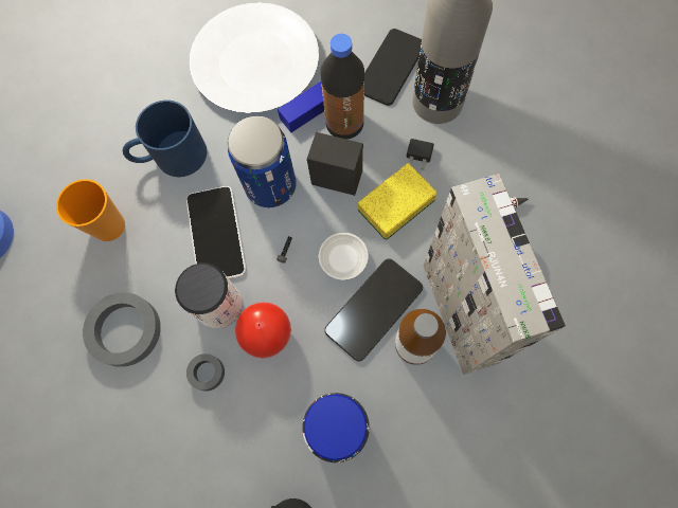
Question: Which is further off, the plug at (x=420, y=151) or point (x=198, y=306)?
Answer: the plug at (x=420, y=151)

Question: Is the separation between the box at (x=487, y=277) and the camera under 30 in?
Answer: yes

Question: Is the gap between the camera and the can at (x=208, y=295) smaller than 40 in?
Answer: yes

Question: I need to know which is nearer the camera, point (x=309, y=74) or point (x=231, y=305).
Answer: point (x=231, y=305)

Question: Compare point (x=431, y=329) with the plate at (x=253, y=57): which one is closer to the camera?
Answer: point (x=431, y=329)

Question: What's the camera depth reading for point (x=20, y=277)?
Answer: 36.6 in

